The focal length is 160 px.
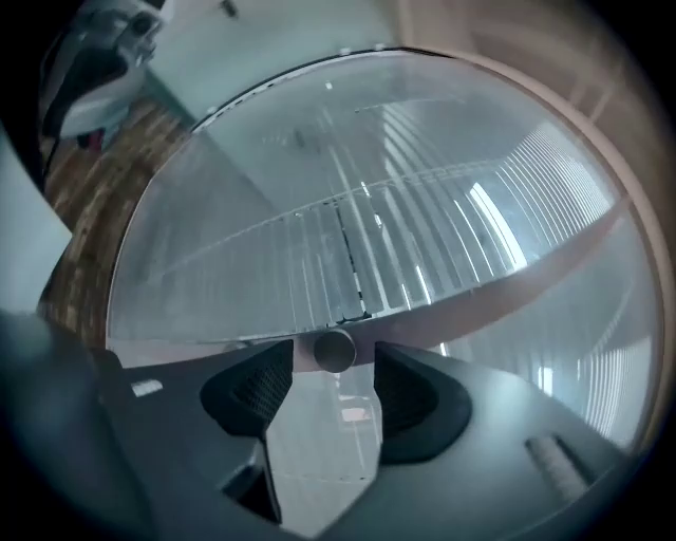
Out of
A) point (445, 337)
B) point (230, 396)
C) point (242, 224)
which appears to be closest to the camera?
point (230, 396)

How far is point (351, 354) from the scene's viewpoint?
9.4 cm

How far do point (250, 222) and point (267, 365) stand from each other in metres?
0.22

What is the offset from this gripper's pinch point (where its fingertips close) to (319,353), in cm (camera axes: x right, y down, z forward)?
(-0.5, 1.1, 0.1)

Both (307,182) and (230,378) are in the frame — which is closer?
(230,378)

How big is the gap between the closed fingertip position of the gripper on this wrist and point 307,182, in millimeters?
226

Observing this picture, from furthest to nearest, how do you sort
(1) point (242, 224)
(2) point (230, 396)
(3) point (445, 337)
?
(1) point (242, 224) → (3) point (445, 337) → (2) point (230, 396)

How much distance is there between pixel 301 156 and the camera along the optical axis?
0.863ft

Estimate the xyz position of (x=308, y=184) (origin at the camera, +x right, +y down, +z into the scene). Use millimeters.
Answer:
(-42, -126, 229)

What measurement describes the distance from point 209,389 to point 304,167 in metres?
0.30

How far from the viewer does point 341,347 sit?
0.315 ft

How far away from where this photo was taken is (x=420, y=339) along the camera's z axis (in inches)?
3.88

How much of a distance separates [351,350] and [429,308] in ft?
0.21

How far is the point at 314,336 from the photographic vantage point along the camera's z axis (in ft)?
0.38

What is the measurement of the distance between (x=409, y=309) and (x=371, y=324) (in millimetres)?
31

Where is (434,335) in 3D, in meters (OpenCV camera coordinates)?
(0.070, 0.050, 0.098)

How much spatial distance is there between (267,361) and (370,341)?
68 mm

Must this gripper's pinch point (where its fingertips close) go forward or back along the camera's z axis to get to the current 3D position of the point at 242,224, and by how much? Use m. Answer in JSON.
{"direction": "forward", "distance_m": 0.125}

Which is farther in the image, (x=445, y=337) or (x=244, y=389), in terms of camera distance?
(x=445, y=337)

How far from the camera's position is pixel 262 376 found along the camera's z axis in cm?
6.3

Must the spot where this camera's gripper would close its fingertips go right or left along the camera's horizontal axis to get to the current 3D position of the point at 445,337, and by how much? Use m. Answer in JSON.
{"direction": "right", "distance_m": 0.084}

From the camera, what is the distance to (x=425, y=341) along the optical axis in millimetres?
97

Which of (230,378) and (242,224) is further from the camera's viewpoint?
(242,224)

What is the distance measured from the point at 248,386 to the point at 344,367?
60 mm

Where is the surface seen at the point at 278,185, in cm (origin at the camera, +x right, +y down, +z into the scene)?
(-9.9, -13.6, 24.5)

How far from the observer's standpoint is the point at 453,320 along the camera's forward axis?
9.9 cm

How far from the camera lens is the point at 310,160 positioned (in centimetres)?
25.3
